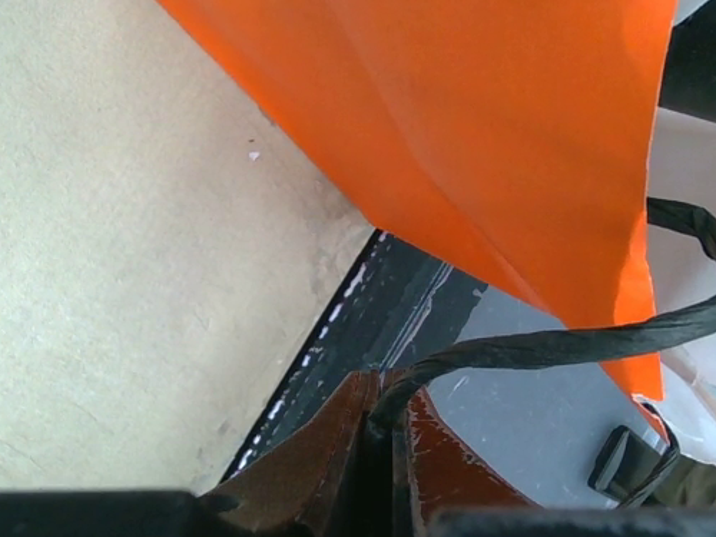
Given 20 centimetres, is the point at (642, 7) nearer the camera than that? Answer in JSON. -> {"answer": true}
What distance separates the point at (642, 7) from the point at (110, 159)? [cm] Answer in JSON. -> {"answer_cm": 25.5}
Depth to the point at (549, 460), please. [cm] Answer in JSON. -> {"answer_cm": 60.3}
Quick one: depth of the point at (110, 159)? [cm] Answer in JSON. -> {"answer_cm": 29.9}
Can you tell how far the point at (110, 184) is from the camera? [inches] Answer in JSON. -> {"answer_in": 11.9}
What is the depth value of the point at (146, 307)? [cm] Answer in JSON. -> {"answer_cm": 32.9}
